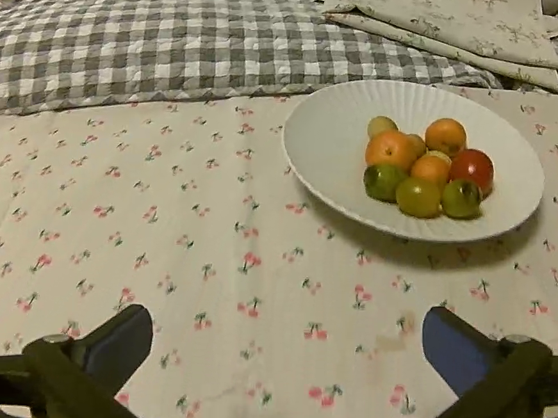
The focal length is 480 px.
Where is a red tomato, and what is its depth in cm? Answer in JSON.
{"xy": [473, 166], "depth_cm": 34.0}
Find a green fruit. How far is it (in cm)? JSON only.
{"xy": [416, 195], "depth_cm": 32.6}
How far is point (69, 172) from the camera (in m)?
0.39
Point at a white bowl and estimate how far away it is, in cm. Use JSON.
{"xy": [327, 128], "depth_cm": 40.4}
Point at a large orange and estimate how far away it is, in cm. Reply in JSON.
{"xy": [391, 146], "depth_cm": 36.6}
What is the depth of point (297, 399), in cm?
24.4
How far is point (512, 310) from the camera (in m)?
0.29
